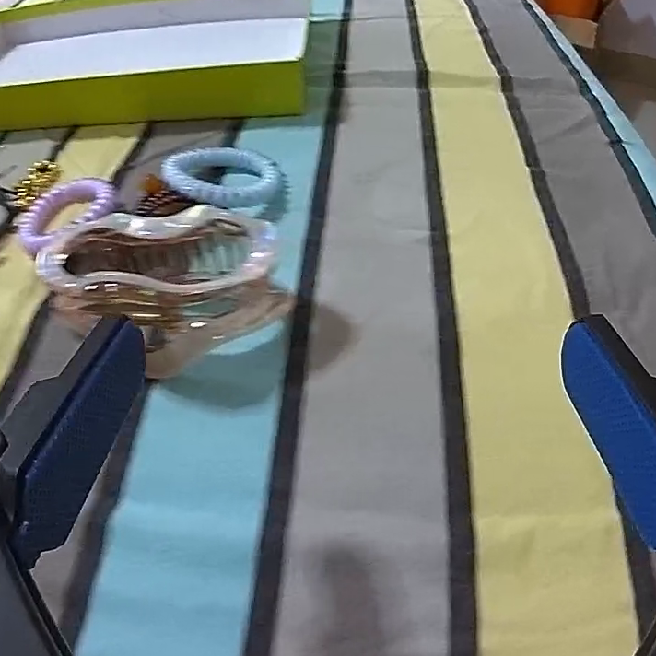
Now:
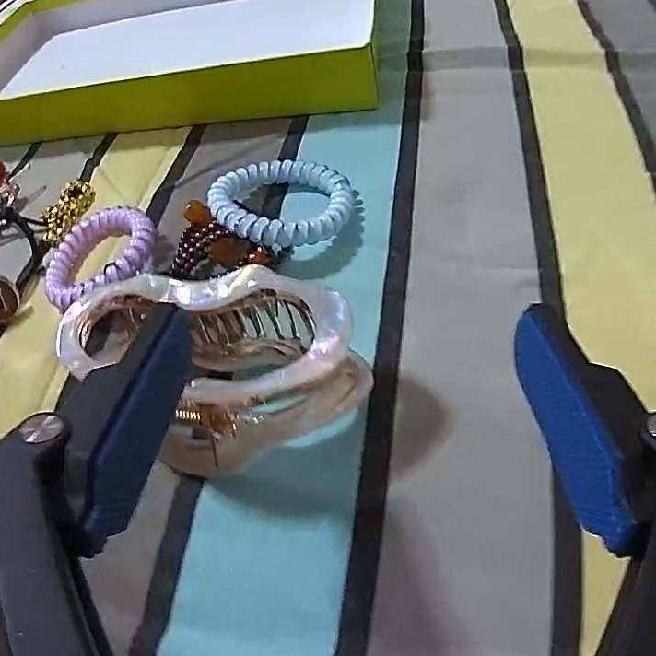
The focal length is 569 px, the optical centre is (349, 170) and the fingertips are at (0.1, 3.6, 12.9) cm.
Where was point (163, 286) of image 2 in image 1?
[129, 220]
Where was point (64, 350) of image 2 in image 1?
[44, 269]
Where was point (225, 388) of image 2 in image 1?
[178, 287]
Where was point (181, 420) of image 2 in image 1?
[141, 322]
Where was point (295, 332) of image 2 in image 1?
[232, 261]
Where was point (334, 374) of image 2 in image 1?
[264, 283]
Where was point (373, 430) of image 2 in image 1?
[295, 339]
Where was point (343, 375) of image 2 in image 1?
[270, 293]
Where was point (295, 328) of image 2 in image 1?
[232, 258]
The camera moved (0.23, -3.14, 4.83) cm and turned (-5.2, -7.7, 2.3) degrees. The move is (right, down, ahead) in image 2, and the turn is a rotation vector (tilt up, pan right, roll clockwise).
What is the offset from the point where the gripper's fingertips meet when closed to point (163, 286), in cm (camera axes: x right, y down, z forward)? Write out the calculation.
Match in image 1: (129, 220)
Lens distortion: small
Corrected for the turn = (129, 220) rotated by (5.2, 7.7, -2.3) degrees = (215, 174)
Shift in y = 174 − 286 = -112 px
Pixels from centre = 174 − 170 = 4 px
Depth = (focal length × move down − pixels from centre × move ahead) ÷ shift = (569 × (-3.14) − 4 × 4.83) ÷ (-112) = (-1786.66 − 19.32) ÷ (-112) = -1805.98 ÷ (-112) = 16.1 cm
Right of the camera ≈ -5.6 cm
Down from the camera ≈ 3.5 cm
Offset = (right, down, depth) − fingertips = (-5.6, 3.5, 16.1) − (0.1, 3.6, 12.9) = (-5.7, -0.1, 3.2) cm
If I closed now, would that point be between the fingertips? no
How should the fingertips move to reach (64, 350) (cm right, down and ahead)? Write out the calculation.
Match in image 1: (44, 269)
Lens distortion: too large to triangulate
Estimated depth ≈ 14.8 cm
Right of the camera ≈ -8.5 cm
Down from the camera ≈ 5.4 cm
Offset = (right, down, depth) − fingertips = (-8.5, 5.4, 14.8) − (0.1, 3.6, 12.9) = (-8.6, 1.8, 1.9) cm
If I closed now, would that point be between the fingertips? no
